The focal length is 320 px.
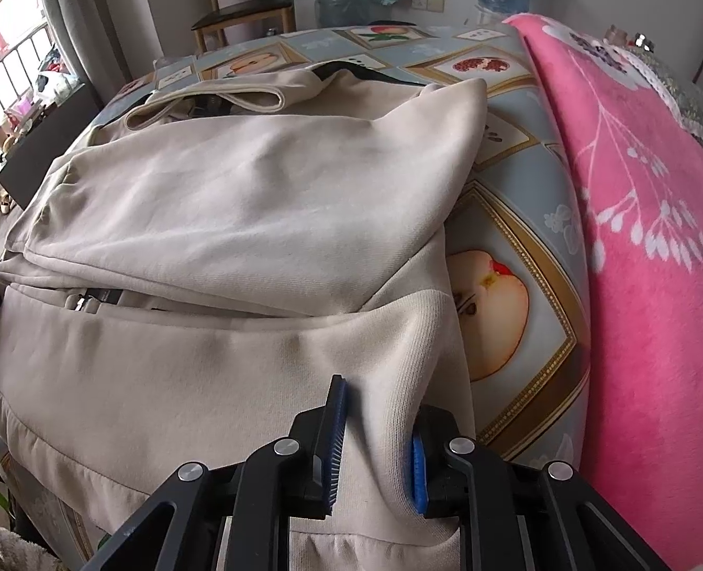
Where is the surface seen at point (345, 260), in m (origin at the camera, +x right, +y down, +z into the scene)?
(-0.003, -0.011, 0.140)

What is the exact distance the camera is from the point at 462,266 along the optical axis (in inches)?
6.03

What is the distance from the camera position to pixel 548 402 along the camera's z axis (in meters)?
0.115

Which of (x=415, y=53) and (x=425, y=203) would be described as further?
(x=415, y=53)

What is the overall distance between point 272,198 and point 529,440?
0.177 metres

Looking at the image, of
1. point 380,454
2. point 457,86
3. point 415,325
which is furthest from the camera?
point 457,86

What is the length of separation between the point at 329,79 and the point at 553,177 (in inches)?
7.93

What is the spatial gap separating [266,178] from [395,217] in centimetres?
8.4

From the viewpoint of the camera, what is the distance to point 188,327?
146mm

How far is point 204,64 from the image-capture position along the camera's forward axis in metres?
0.376

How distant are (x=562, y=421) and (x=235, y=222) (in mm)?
190

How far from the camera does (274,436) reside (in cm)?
12.0

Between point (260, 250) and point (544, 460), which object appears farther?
point (260, 250)

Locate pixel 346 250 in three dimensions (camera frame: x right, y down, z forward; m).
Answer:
(-0.002, -0.016, 0.142)

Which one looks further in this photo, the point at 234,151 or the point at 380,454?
the point at 234,151

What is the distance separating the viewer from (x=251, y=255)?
0.473 ft

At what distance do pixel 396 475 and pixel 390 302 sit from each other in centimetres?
7.1

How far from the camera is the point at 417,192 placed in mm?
157

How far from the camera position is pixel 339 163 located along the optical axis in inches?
7.34

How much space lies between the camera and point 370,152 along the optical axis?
0.633ft

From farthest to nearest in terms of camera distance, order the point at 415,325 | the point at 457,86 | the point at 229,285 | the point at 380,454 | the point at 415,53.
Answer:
the point at 415,53 → the point at 457,86 → the point at 229,285 → the point at 415,325 → the point at 380,454

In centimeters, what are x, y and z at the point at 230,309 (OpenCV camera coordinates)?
(-5.8, 1.1, 14.5)
